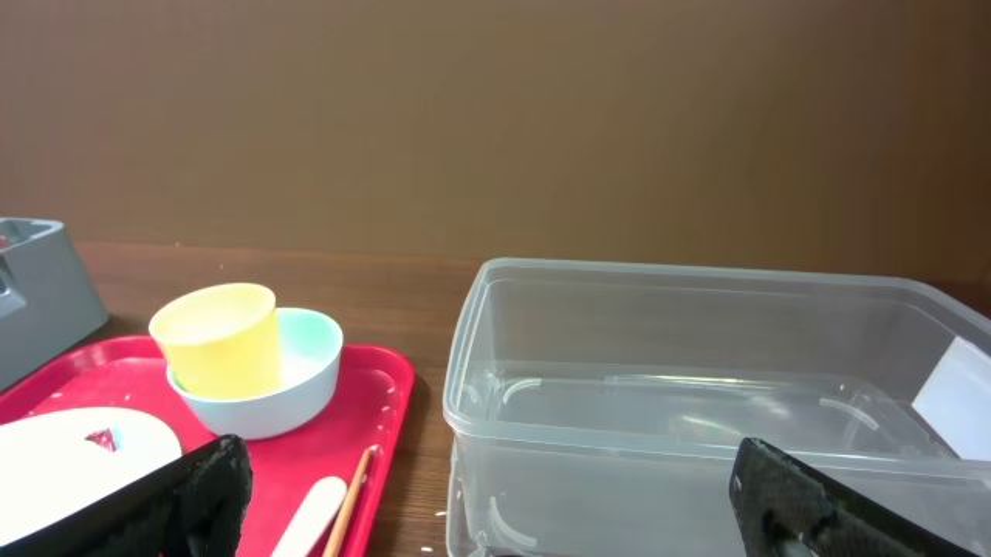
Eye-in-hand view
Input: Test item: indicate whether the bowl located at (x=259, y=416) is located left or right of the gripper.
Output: left
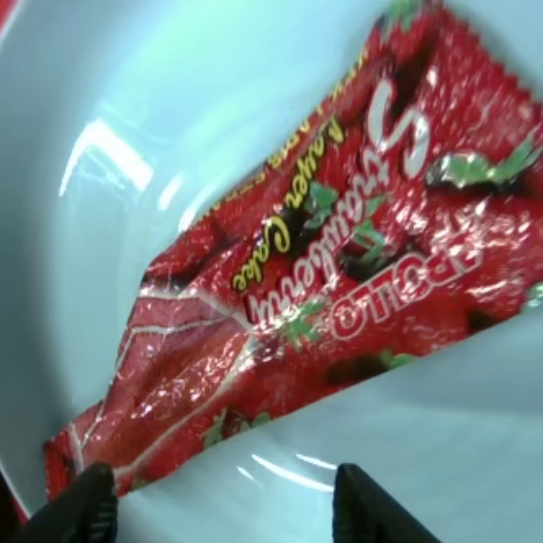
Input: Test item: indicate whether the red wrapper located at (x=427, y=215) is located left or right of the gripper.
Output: right
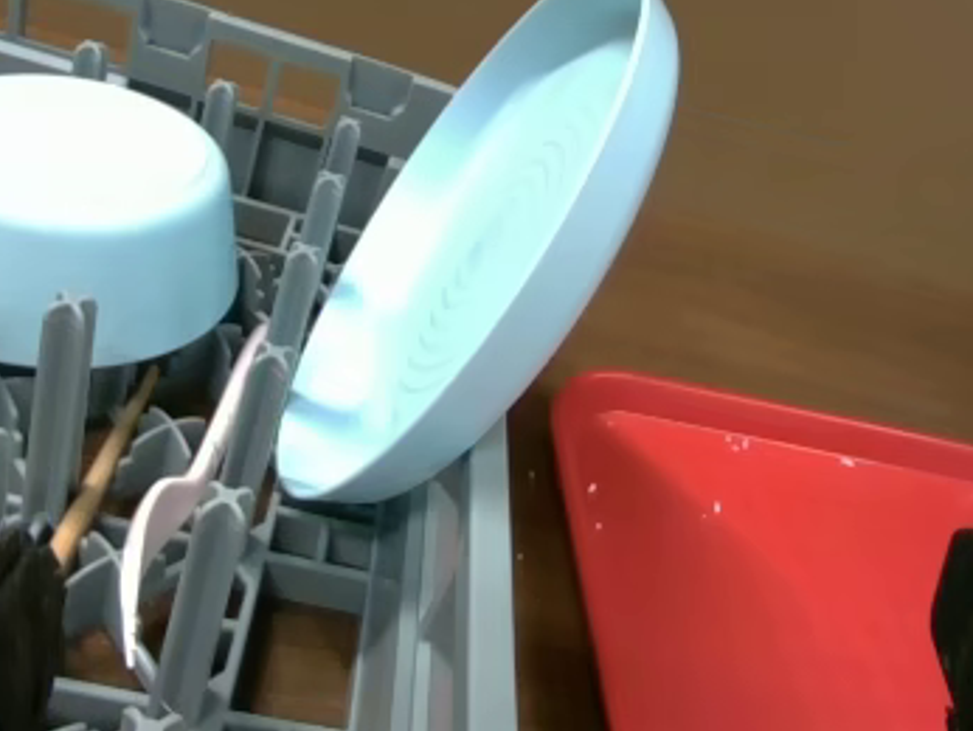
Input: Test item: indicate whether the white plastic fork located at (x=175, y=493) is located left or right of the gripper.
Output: left
